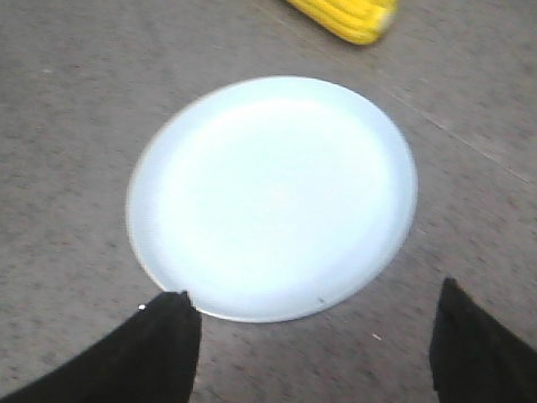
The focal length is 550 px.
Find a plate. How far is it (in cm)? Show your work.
Location: (271, 199)
Edge pixels: (127, 199), (415, 199)
Size in pixels = 415 − 127 = 288 px
Actual size ≈ 18.4 cm
Distance = focal length × actual size / size in pixels = 550 × 18.4 / 288 = 35.1 cm
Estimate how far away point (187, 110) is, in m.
0.385
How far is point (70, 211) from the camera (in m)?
0.375
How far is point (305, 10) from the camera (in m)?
0.432
